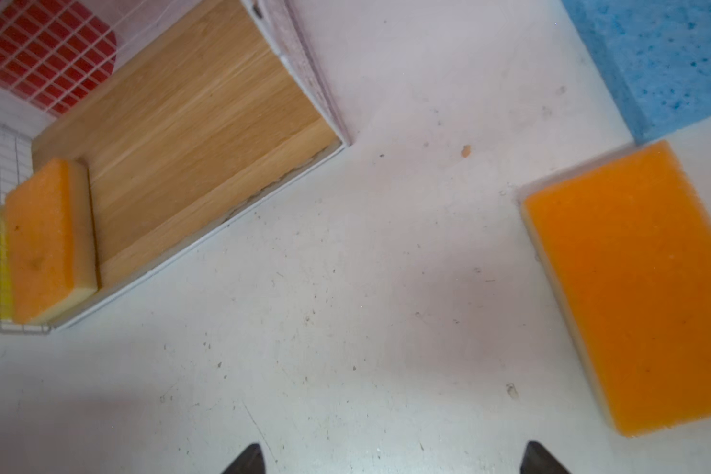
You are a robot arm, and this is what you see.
Suppose someone pokes the thin speckled blue sponge at (x=692, y=53) so it slides left in the picture; does it go away from the centre or toward the centre of the frame?
Toward the centre
The orange rectangular foam sponge at (x=682, y=351) sits toward which compass direction, west or east, if this photo was taken with the camera level and looking north?
East
If this photo were placed immediately to the left of another photo, would the orange rectangular foam sponge at (x=682, y=351) be closer to the join than to this photo's outer edge?
Yes
Suppose the picture is rotated 180 degrees. Which side of the gripper would the thin speckled blue sponge at (x=692, y=53) then be on, left or right?
Left
